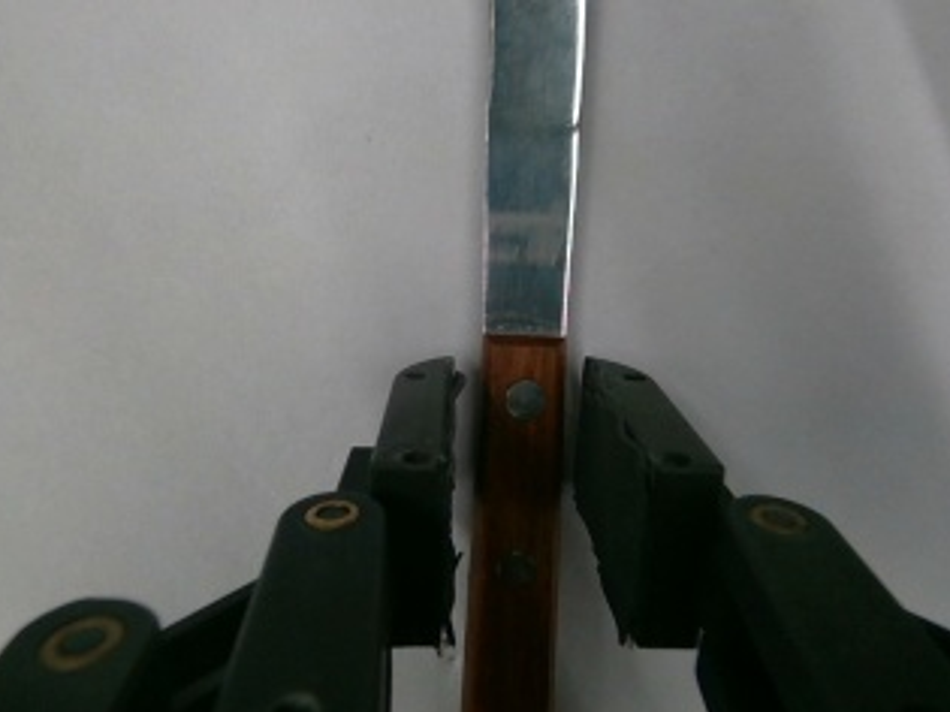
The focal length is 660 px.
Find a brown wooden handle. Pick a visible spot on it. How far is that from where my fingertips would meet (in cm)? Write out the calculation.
Where the fingertips would meet: at (503, 400), depth ≈ 11.2 cm
Brown wooden handle: at (508, 674), depth ≈ 9.4 cm
Ahead = object depth - fingertip depth = 9.4 - 11.2 = -1.8 cm
Right of the fingertips ≈ -0.1 cm
Down from the fingertips ≈ 3.9 cm
Straight-line distance = √(ahead² + right² + down²) = √((-1.8)² + (-0.1)² + 3.9²) = 4.3 cm
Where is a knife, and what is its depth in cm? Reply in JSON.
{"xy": [517, 170], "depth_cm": 10.3}
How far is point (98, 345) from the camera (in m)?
0.108
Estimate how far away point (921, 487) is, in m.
0.111
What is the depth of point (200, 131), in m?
0.104
